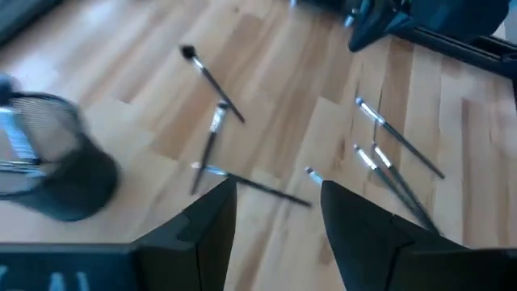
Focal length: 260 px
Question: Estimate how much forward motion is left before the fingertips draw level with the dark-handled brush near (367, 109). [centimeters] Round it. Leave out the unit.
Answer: 28

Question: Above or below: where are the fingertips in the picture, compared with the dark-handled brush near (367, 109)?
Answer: Below

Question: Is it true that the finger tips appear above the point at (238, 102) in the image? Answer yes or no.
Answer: No

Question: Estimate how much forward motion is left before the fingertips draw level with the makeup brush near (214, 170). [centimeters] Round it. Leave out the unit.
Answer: 18

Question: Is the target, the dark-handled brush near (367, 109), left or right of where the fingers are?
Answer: right

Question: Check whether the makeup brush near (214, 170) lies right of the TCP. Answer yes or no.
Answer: No

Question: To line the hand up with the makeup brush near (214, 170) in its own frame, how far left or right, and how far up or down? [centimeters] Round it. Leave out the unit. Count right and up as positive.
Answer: -6, -7

